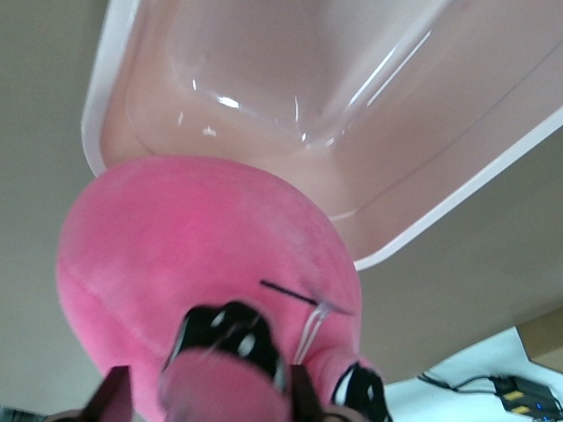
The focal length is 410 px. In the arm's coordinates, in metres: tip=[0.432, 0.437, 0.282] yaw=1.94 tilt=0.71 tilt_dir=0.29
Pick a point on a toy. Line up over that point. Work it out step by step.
Toy: pixel (206, 277)
Where the gripper would land: (240, 72)
Offset right in the picture ≈ -0.005 m
Offset up in the picture ≈ 0.012 m, after correcting for the viewing angle (in raw pixels, the point is below the landing spot)
Picture right, in the arm's axes = (cos(yaw), sin(yaw)) = (cos(1.94), sin(1.94)) = (-0.361, 0.933)
Picture up, in the arm's axes = (-sin(yaw), cos(yaw)) = (-0.933, -0.361)
Move = offset right * picture right + offset up * picture up = -0.005 * (-0.361, 0.933) + 0.012 * (-0.933, -0.361) = (-0.009, -0.009) m
Target = tip + move = (0.432, 0.437) + (-0.009, -0.009) = (0.423, 0.428) m
Distance to move = sqrt((-0.009)^2 + (-0.009)^2) = 0.013 m
Already lined up (within 0.02 m)? 0.013 < 0.02, so yes
